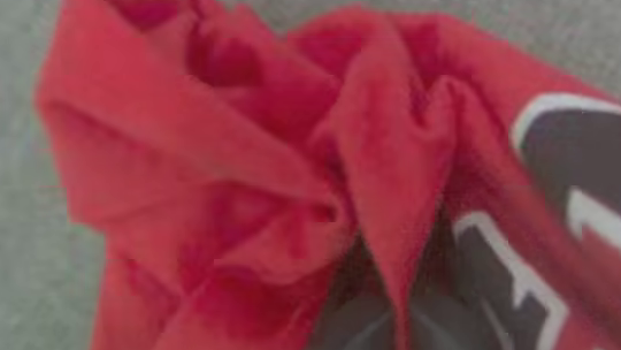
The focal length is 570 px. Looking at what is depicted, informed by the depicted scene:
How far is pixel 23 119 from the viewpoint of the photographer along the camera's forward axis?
0.12 meters

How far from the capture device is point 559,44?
0.09 m

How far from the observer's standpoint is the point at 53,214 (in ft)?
0.39

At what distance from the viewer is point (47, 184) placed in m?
0.12

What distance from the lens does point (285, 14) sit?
106 mm

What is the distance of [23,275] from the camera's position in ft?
0.39
